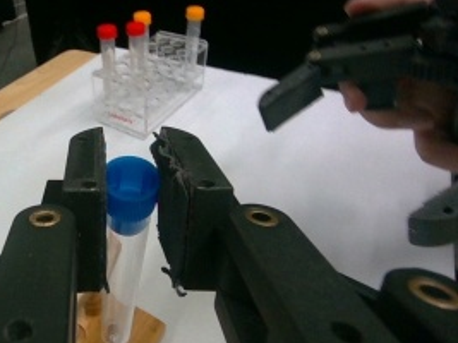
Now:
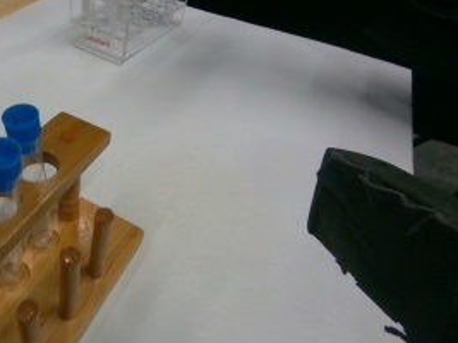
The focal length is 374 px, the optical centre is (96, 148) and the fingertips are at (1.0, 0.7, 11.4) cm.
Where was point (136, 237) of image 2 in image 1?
[157, 332]
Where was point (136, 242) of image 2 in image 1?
[157, 337]
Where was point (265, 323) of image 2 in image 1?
out of view
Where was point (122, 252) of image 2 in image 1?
out of view
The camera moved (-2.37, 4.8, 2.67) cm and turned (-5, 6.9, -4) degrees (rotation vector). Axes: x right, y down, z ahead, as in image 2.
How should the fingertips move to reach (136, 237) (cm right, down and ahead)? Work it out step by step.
Same point in image 1: (157, 332)
Lens distortion: small
Without the rotation = (157, 332) rotated by (5, -6.9, 4) degrees = (99, 293)
Parallax in y = 293 - 237 = 56 px
Pixels from centre = 293 - 148 = 145 px
Depth = (focal length * move down - pixels from centre * move ahead) / parallax = (374 * 4.8 - 145 * 2.67) / 56 = (1795.2 - 387.15) / 56 = 1408.05 / 56 = 25.1 cm
Right of the camera = (x - centre x) * depth / focal length = (136 - 96) * 25.1 / 374 = 2.7 cm
Down from the camera = (y - centre y) * depth / focal length = (237 - 148) * 25.1 / 374 = 6.0 cm
Offset = (right, down, depth) - fingertips = (2.7, 6.0, 25.1) - (1.0, 0.7, 11.4) = (1.7, 5.3, 13.7) cm
Is that point where the fingertips would close? no
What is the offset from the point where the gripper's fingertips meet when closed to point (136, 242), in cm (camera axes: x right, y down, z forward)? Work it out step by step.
Same point in image 1: (157, 337)
Lens distortion: small
Without the rotation = (157, 337) rotated by (5, -6.9, 4) degrees = (98, 298)
Parallax in y = 298 - 242 = 56 px
Pixels from centre = 298 - 148 = 150 px
Depth = (focal length * move down - pixels from centre * move ahead) / parallax = (374 * 4.8 - 150 * 2.67) / 56 = (1795.2 - 400.5) / 56 = 1394.7 / 56 = 24.9 cm
Right of the camera = (x - centre x) * depth / focal length = (136 - 96) * 24.9 / 374 = 2.7 cm
Down from the camera = (y - centre y) * depth / focal length = (242 - 148) * 24.9 / 374 = 6.3 cm
Offset = (right, down, depth) - fingertips = (2.7, 6.3, 24.9) - (1.0, 0.7, 11.4) = (1.7, 5.6, 13.5) cm
Is that point where the fingertips would close? no
